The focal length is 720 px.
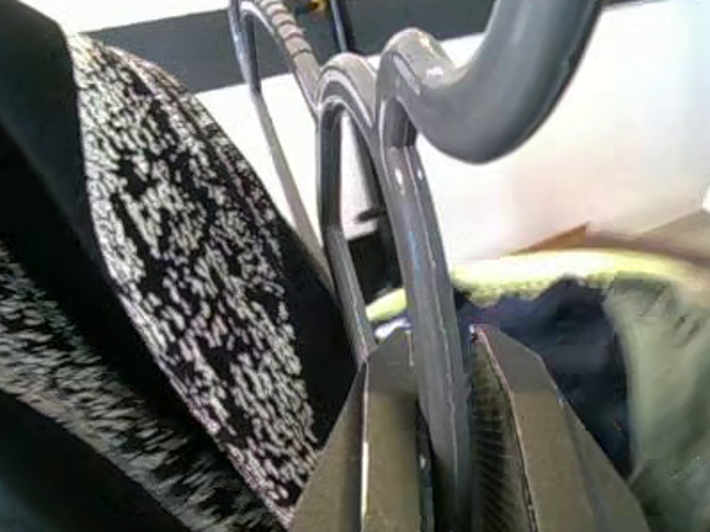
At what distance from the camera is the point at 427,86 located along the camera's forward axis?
0.067 meters

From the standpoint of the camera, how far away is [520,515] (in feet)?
0.224

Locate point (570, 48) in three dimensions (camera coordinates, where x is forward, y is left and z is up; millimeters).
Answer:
(54, -17, 17)

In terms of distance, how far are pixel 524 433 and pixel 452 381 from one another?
0.010 metres

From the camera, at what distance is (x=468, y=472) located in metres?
0.079

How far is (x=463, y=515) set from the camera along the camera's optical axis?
0.259 feet

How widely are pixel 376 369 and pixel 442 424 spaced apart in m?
0.010

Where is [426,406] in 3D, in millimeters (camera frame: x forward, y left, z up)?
(80, -8, -16)

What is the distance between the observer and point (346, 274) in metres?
0.131

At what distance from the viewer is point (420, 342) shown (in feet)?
0.266

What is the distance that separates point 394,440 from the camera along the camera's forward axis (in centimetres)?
7.4

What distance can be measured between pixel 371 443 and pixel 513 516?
1.6 cm

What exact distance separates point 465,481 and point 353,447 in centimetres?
1.3

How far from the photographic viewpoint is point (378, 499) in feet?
0.224

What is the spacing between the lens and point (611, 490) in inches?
2.75

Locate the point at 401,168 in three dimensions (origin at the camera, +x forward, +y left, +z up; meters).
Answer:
(0.080, -0.005, 0.011)
